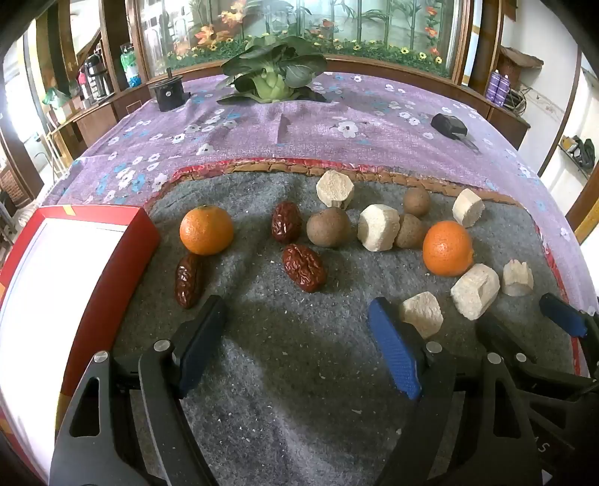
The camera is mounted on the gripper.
Of the two, the grey felt mat at pixel (292, 359) and the black cylinder at pixel (169, 92), which one is farther back? -> The black cylinder.
Of the two, the purple flowered tablecloth at pixel (262, 123) and pixel (333, 201), which one is farther back? -> The purple flowered tablecloth at pixel (262, 123).
Of the two, the leafy green vegetable at pixel (271, 71) and pixel (359, 80), which one is farther back? -> Pixel (359, 80).
Of the two, pixel (229, 68) and pixel (109, 205), which one is farther back? -> Pixel (229, 68).
Of the two, pixel (159, 291) and pixel (487, 206), which one is farther back? -> Pixel (487, 206).
does pixel (310, 323) exceed 60 millimeters in distance from the camera -> Yes.
How far is pixel (109, 205) away from pixel (229, 68)? No need to be exact. -> Approximately 275 millimeters.
